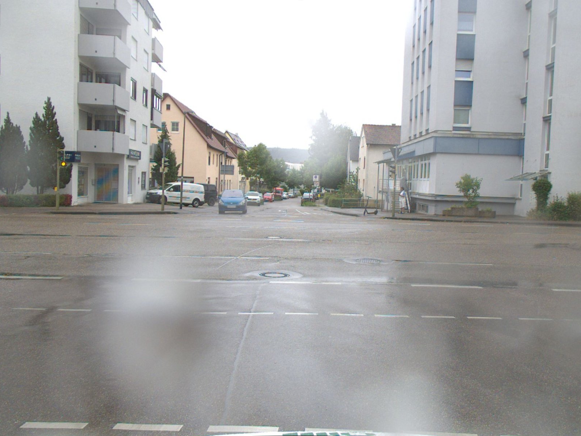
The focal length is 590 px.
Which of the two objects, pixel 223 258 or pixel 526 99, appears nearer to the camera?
pixel 223 258

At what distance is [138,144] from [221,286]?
3413 centimetres

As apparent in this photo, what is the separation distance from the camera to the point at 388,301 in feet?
33.3

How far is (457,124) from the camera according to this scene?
37.3 metres

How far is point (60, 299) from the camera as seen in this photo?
32.8ft

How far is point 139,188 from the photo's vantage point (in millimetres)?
44240

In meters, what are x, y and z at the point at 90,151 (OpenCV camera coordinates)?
(-12.14, -3.85, 35.85)

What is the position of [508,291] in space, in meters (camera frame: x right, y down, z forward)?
(4.38, 1.40, 11.73)

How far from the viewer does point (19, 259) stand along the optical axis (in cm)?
1509

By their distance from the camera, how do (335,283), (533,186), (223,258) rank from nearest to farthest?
(335,283) → (223,258) → (533,186)

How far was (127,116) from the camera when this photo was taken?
39.7 meters

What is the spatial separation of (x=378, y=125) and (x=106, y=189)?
46.3 metres

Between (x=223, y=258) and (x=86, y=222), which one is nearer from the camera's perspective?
(x=223, y=258)

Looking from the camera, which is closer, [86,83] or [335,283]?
[335,283]

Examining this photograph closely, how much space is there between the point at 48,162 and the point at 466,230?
894 inches

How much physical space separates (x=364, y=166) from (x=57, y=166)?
4861 centimetres

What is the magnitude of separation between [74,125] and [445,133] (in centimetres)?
2275

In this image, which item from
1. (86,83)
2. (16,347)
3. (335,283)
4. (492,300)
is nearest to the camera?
(16,347)

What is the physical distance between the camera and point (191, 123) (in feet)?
215

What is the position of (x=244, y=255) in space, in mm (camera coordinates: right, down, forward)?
(-1276, 1000, 16426)

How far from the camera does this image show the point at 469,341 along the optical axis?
7.33 metres

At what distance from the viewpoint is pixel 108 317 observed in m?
8.65

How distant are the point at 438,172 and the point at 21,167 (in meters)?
24.5
